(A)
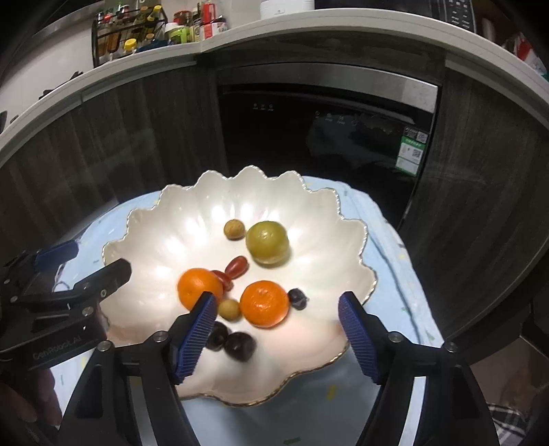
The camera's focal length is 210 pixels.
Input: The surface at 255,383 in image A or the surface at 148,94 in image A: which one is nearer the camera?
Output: the surface at 255,383 in image A
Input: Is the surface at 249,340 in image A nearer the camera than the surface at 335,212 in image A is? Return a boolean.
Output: true
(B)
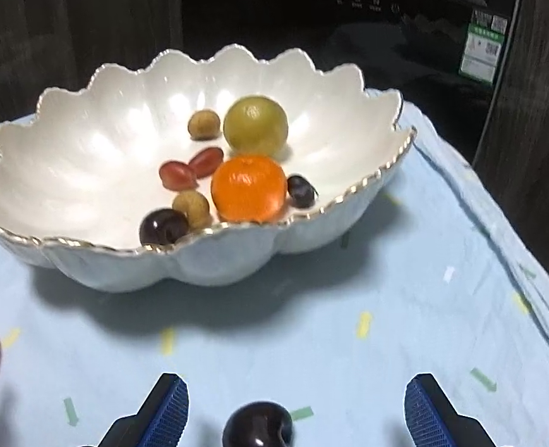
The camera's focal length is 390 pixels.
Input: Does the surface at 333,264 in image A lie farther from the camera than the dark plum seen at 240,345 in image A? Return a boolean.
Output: true
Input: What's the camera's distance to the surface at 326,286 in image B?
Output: around 202mm
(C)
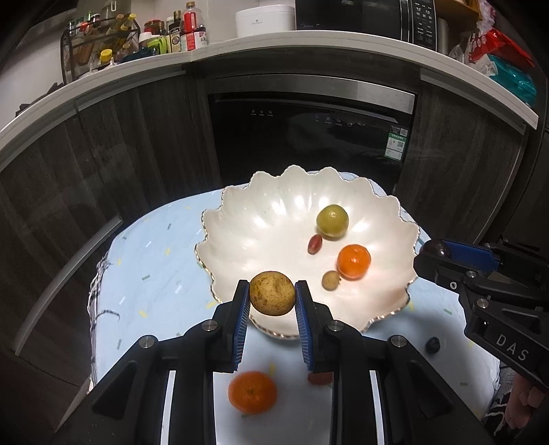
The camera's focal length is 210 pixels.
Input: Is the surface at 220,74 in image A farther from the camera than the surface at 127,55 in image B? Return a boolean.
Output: false
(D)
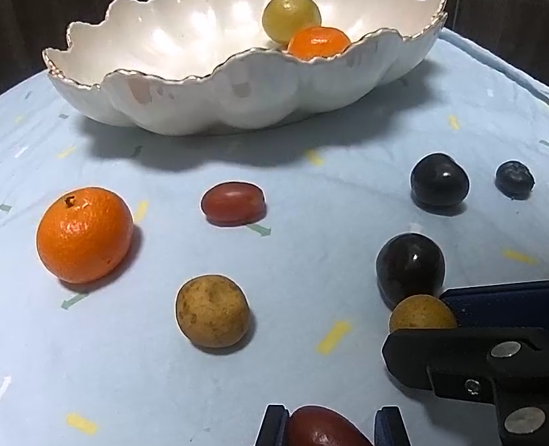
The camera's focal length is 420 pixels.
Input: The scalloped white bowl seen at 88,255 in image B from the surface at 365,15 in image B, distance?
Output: around 468mm
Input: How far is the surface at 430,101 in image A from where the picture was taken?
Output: around 214mm
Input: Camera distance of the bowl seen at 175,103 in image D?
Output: around 195mm
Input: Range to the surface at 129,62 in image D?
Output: around 325mm
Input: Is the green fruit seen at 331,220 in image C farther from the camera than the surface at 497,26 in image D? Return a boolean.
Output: false
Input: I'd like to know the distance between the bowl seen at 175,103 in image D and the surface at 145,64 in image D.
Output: around 174mm
